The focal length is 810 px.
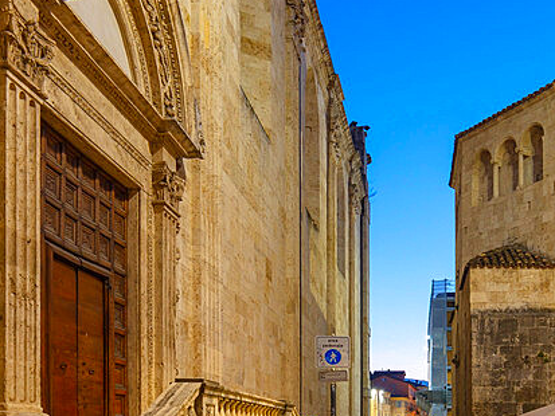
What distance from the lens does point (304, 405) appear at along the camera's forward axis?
25.5 metres

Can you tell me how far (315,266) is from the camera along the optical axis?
3071cm

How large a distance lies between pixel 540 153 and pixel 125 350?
809 inches

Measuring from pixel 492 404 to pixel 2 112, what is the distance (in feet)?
64.3

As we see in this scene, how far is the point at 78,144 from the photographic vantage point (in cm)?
1008

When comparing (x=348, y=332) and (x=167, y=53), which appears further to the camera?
(x=348, y=332)

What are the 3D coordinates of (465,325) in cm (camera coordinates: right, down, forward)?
(653, 407, 2738)

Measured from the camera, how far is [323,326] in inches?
1236

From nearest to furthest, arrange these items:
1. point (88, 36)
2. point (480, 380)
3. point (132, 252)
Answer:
point (88, 36)
point (132, 252)
point (480, 380)

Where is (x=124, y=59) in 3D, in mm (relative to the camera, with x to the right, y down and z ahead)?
(-2061, -2004, 11851)

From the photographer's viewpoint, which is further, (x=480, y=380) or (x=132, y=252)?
(x=480, y=380)

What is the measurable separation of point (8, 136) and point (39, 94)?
2.69ft

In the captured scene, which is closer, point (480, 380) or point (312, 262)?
point (480, 380)

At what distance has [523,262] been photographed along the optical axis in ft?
83.5

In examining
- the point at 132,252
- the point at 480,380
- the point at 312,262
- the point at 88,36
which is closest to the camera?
the point at 88,36

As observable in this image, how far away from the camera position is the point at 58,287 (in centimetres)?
952

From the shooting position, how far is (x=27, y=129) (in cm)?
845

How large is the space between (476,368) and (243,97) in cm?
1164

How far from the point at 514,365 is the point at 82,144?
18.0 meters

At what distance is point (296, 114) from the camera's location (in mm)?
26136

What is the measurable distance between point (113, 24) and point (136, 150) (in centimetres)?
169

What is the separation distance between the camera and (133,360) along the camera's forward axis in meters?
11.6

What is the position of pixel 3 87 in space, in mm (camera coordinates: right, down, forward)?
(-2472, -1067, 7986)
